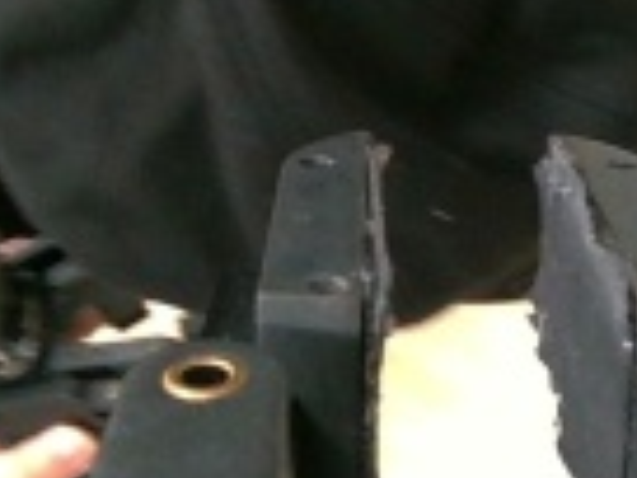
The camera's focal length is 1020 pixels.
Guess how far the surface at 152,231 is from the lens.
Answer:
0.287 meters.
How far off is the surface at 629,49 from whoever took this picture?
Answer:
0.278 meters.
Need depth of the surface at 274,105 from the camera.
Answer:
0.259 meters.
The surface at 2,91 is how far from the camera?
Answer:
0.285 meters.
